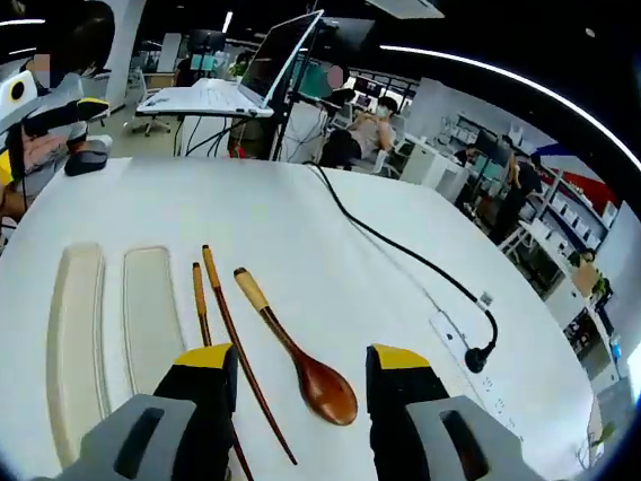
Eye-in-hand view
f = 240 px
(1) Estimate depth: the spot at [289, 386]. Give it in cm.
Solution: 16 cm.
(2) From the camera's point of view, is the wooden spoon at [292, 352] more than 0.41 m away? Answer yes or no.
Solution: No.
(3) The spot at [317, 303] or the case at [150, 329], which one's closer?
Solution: The case at [150, 329].
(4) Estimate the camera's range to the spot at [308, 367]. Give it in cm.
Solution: 18 cm.
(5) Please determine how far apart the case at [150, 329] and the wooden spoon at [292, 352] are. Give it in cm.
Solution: 12 cm.
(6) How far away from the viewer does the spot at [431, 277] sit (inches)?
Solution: 14 in.
